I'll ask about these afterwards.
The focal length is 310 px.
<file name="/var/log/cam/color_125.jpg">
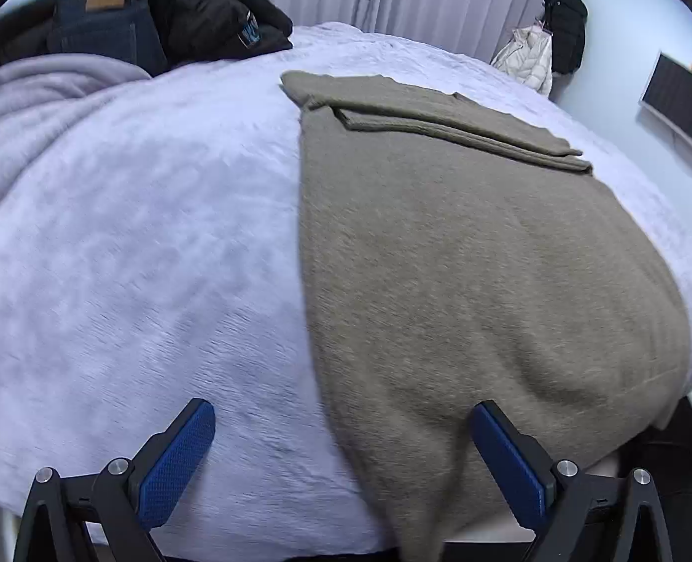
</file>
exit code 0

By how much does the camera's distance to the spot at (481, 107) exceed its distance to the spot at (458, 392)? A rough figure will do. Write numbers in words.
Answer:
Thirty-three centimetres.
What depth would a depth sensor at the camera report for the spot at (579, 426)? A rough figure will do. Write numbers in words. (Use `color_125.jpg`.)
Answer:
Ten centimetres.
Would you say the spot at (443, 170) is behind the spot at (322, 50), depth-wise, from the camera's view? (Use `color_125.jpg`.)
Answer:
Nope.
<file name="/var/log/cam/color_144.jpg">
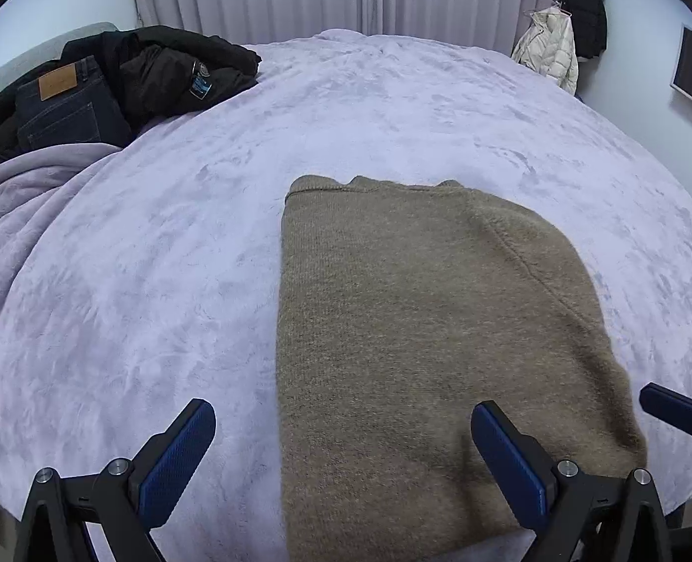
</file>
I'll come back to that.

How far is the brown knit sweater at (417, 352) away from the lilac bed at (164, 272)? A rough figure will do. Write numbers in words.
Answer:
Twenty-two centimetres.
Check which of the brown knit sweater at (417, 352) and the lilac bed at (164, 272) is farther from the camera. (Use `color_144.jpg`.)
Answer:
The lilac bed.
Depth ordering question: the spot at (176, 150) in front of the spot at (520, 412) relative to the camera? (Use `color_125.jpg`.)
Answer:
Nope.
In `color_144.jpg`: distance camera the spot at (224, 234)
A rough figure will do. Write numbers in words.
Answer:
Twenty-six centimetres.
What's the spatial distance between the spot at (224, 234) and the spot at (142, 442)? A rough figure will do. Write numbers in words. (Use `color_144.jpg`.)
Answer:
Nineteen centimetres.
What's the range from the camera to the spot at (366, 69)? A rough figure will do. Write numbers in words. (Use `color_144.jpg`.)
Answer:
Sixty-three centimetres.
